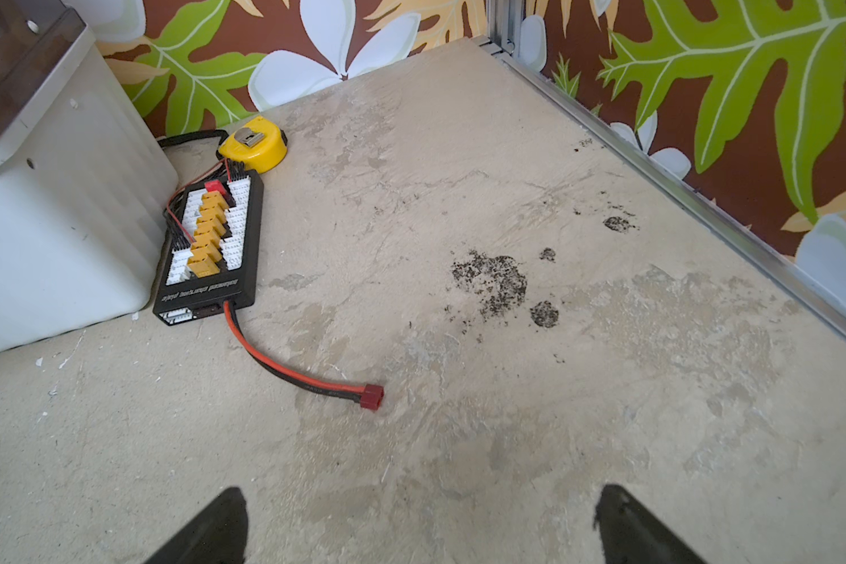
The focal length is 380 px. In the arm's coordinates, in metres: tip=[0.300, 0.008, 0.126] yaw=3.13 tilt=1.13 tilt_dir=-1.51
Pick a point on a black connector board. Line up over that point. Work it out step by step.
Black connector board: pixel (188, 301)
Going straight down, the gripper lands at: (453, 555)
Error right in the image ≈ -0.183 m
Error up in the image ≈ 0.146 m
Image right, in the arm's axes = (cos(yaw), sin(yaw)) = (cos(3.13), sin(3.13)) = (-1.000, 0.012)
Image up, in the arm's axes = (-sin(yaw), cos(yaw)) = (-0.012, -1.000)
Move = error right · image right + error up · image up = -0.183 · (-1.000, 0.012) + 0.146 · (-0.012, -1.000) = (0.181, -0.148) m
Goal = tip + move = (0.300, 0.008) + (0.181, -0.148) = (0.481, -0.140) m
Distance to move = √(0.181² + (-0.148)²) = 0.234 m
Lined up before moving (within 0.02 m)? 0.234 ≥ 0.02, so no
